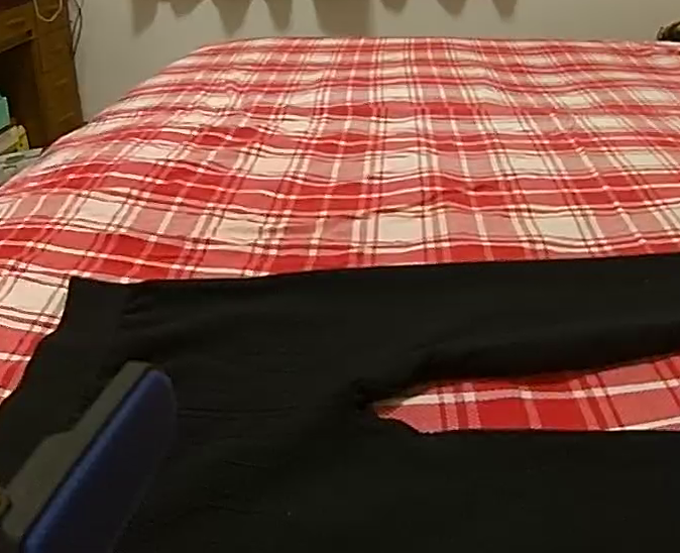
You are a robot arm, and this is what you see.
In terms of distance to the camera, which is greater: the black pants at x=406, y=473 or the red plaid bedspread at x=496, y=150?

the red plaid bedspread

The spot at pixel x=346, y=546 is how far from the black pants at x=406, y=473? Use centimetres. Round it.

6 centimetres

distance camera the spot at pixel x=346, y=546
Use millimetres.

307 millimetres

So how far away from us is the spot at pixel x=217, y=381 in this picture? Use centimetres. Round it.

41 centimetres

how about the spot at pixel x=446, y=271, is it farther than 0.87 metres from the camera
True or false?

false

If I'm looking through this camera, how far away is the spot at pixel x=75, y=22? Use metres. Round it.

2.30 metres

